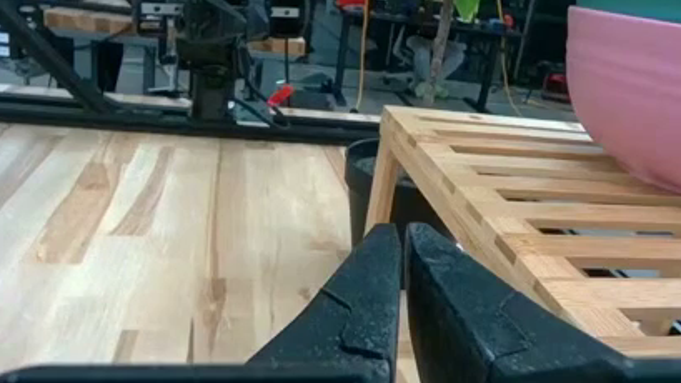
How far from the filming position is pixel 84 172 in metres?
0.581

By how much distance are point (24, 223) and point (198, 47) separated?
0.311 meters

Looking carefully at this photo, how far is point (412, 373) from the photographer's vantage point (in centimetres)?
35.1

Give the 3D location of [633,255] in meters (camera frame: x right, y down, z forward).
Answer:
(0.091, 0.020, 0.166)

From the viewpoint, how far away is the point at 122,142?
674 mm

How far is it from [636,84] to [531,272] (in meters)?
0.121

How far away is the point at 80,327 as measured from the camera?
0.357 meters

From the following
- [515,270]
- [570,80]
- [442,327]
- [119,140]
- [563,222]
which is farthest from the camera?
[119,140]

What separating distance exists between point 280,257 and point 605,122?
293 millimetres

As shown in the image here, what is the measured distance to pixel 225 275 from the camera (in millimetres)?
430

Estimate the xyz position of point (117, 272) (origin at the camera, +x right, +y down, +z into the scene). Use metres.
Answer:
(-0.168, 0.061, 0.419)

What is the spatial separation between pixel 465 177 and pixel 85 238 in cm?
35.7

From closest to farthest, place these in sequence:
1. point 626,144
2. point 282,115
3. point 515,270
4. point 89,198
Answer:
point 515,270
point 626,144
point 89,198
point 282,115

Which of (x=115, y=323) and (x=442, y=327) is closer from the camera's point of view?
(x=442, y=327)

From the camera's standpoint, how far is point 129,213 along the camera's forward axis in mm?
505

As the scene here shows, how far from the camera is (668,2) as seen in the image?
20.5cm

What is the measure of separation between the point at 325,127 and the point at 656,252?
644 millimetres

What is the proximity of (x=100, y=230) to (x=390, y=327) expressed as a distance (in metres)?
0.455

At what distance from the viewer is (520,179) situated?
0.220 meters

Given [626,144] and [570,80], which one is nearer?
[626,144]

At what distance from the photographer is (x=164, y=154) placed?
0.653 m

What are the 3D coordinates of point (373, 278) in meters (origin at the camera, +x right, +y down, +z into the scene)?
(0.005, 0.013, 0.080)

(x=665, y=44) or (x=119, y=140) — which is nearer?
(x=665, y=44)
